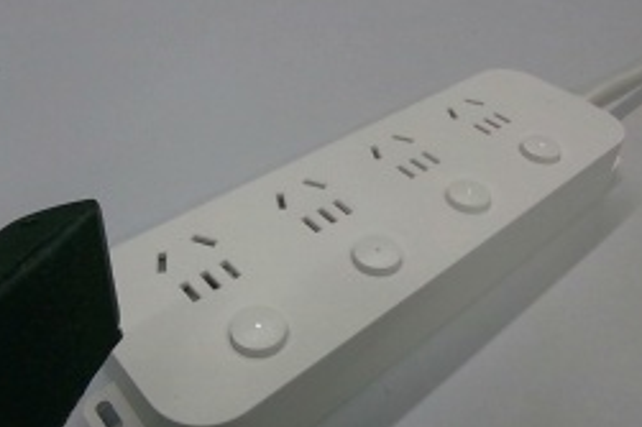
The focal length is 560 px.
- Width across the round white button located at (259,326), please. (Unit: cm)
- The round white button located at (259,326) has a width of 1.5 centimetres.
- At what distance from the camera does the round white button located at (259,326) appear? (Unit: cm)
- Measured from the camera, the round white button located at (259,326) is 14.1 centimetres away.
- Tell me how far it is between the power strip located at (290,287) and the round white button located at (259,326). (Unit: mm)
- The Euclidean distance from the power strip located at (290,287) to the round white button located at (259,326) measures 16 millimetres.
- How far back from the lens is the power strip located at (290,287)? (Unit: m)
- The z-distance from the camera to the power strip located at (290,287) is 0.152 metres.
